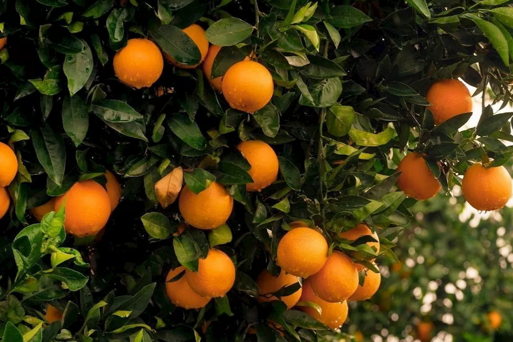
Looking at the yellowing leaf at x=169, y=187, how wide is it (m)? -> 0.032 meters
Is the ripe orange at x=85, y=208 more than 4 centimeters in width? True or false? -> true
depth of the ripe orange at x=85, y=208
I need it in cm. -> 150.8 centimeters
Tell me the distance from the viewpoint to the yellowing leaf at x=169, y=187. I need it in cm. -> 148.9 centimeters
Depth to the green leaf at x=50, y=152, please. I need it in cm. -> 150.3 centimeters
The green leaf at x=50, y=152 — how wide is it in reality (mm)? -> 38 millimeters
